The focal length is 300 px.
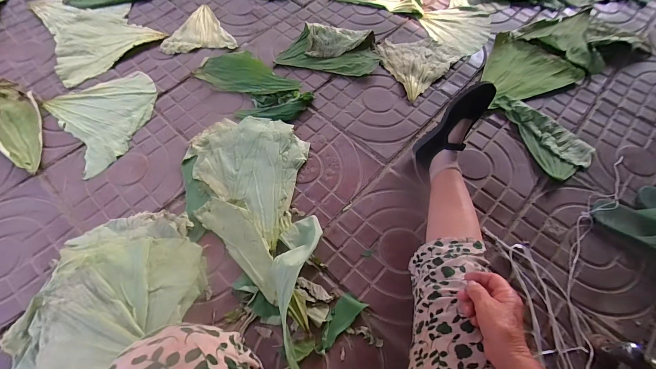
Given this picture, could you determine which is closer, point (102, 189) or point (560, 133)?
point (102, 189)

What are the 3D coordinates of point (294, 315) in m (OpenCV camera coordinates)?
(-0.065, 0.256, 0.595)

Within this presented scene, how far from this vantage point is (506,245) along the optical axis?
0.68 meters

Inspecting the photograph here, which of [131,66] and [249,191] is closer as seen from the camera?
[249,191]

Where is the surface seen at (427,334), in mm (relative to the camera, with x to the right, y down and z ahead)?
(153, 231, 467)

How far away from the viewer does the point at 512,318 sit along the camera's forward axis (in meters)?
0.38

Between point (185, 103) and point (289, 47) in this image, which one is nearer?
point (185, 103)

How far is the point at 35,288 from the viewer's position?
2.018 feet

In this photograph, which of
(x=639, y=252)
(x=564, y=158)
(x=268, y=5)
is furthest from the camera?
(x=268, y=5)

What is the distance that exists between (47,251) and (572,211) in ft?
3.85

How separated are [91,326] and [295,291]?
349 mm

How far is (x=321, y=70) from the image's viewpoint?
91.8 centimetres

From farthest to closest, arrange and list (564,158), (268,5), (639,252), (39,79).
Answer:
(268,5), (39,79), (564,158), (639,252)

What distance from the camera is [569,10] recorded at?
41.90 inches

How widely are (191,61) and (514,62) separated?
0.99m

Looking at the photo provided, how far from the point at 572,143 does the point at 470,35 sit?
0.47m

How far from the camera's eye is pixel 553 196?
28.91 inches

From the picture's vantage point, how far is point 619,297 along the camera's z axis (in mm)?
609

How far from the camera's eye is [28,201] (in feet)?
2.31

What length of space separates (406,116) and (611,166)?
529 mm

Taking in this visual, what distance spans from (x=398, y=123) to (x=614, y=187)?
21.50 inches

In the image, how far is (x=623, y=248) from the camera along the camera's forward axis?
0.66 metres

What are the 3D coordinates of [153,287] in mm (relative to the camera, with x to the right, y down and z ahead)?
(-325, 191, 564)
